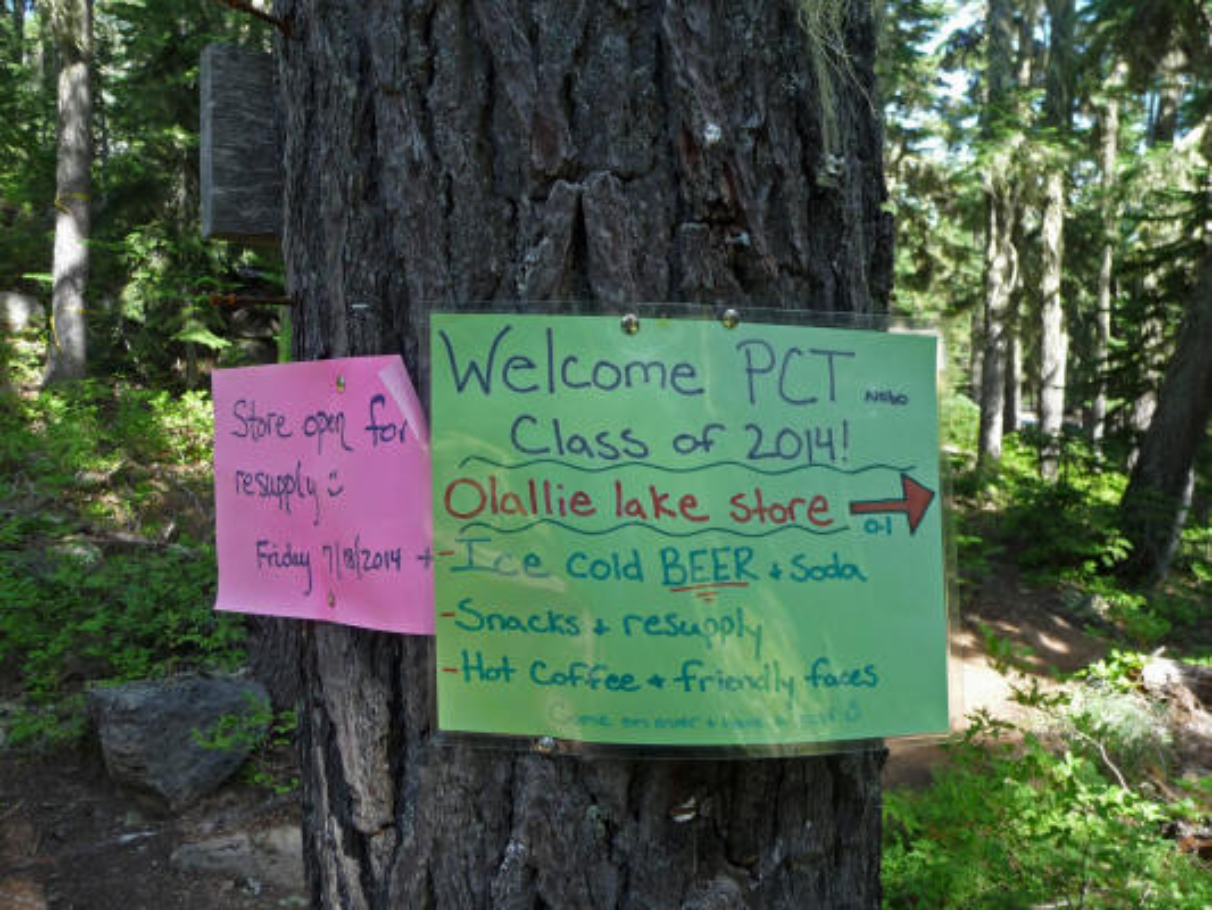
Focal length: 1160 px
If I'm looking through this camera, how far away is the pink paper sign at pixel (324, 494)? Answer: Somewhere near 657 mm.
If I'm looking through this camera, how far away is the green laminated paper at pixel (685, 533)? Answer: Somewhere near 627 mm.
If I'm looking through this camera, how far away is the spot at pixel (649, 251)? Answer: Somewhere near 627 mm.
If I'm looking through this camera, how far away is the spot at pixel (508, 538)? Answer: Somewhere near 629 mm.
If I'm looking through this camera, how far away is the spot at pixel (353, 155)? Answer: Somewhere near 644 mm.
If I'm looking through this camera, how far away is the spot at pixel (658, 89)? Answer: Somewhere near 627 mm.
